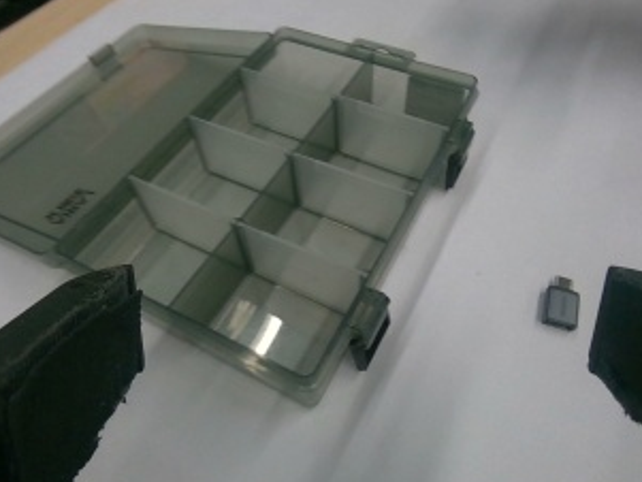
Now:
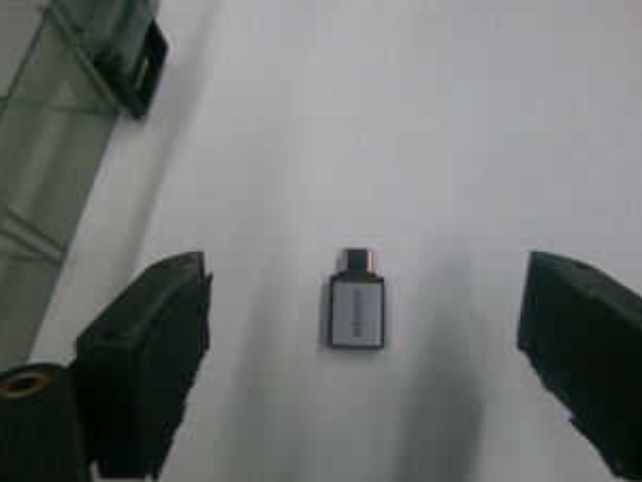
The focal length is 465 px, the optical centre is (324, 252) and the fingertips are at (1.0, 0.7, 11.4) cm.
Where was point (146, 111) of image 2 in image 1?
[454, 186]
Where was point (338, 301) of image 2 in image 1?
[553, 299]
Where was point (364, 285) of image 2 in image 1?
[568, 294]
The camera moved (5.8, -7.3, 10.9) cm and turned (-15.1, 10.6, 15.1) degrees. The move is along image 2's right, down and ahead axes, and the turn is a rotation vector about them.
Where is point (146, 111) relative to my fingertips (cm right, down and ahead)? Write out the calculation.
Match in image 1: (454, 186)
Lens distortion: small
Corrected for the turn = (454, 186) rotated by (15.1, -10.6, -15.1) degrees = (333, 35)
Shift in x = 333 − 146 = 187 px
Pixels from centre = 333 − 324 = 9 px
Depth = (focal length × move right − pixels from centre × move ahead) ÷ shift = (465 × 5.8 − 9 × 10.9) ÷ 187 = (2697 − 98.1) ÷ 187 = 2598.9 ÷ 187 = 13.9 cm
Right of the camera = (x − centre x) × depth ÷ focal length = (146 − 324) × 13.9 ÷ 465 = -5.3 cm
Down from the camera = (y − centre y) × depth ÷ focal length = (111 − 252) × 13.9 ÷ 465 = -4.2 cm
From the fingertips = (right, down, depth) − fingertips = (-5.3, -4.2, 13.9) − (1.0, 0.7, 11.4) = (-6.3, -4.9, 2.5) cm
Would the fingertips close on that exact spot? no
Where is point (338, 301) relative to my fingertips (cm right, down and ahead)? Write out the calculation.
Match in image 1: (553, 299)
Lens distortion: small
Corrected for the turn = (553, 299) rotated by (15.1, -10.6, -15.1) degrees = (447, 130)
Shift in y = 130 − 301 = -171 px
Pixels from centre = 130 − 252 = -122 px
Depth = (focal length × move down − pixels from centre × move ahead) ÷ shift = (465 × (-7.3) − (-122) × 10.9) ÷ (-171) = (-3394.5 − (-1329.8)) ÷ (-171) = -2064.7 ÷ (-171) = 12.1 cm
Right of the camera = (x − centre x) × depth ÷ focal length = (338 − 324) × 12.1 ÷ 465 = 0.4 cm
Down from the camera = (y − centre y) × depth ÷ focal length = (301 − 252) × 12.1 ÷ 465 = 1.3 cm
From the fingertips = (right, down, depth) − fingertips = (0.4, 1.3, 12.1) − (1.0, 0.7, 11.4) = (-0.6, 0.6, 0.7) cm
Would the fingertips close on that exact spot? yes
